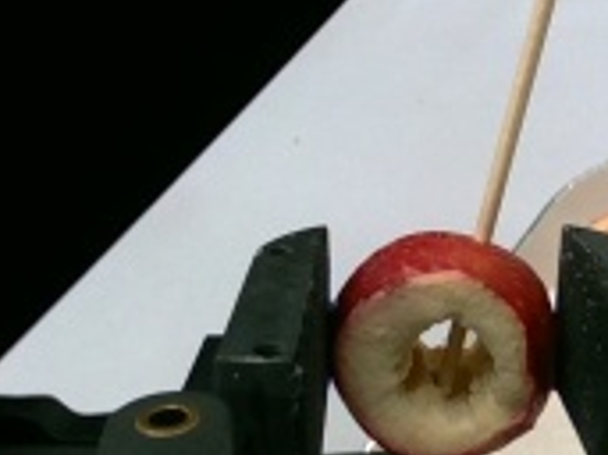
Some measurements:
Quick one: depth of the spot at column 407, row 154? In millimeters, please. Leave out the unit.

365

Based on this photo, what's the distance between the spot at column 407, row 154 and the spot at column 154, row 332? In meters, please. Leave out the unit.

0.156

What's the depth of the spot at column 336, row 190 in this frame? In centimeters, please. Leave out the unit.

38.4

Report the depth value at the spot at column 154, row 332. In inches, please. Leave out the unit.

15.7

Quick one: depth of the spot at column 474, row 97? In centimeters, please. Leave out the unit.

36.3

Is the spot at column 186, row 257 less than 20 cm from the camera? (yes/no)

no

